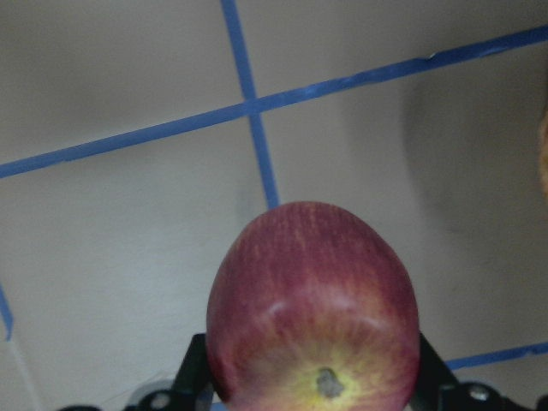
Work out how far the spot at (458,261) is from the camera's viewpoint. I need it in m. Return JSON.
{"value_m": 0.307}
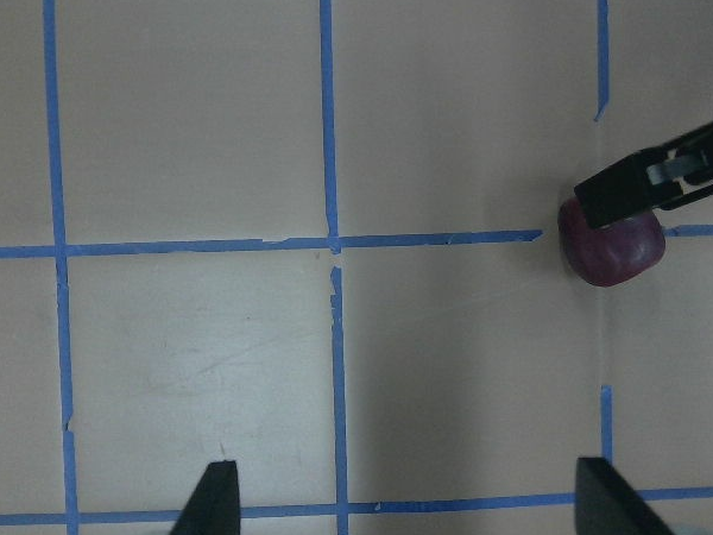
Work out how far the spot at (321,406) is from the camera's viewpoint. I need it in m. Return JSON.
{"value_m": 0.489}
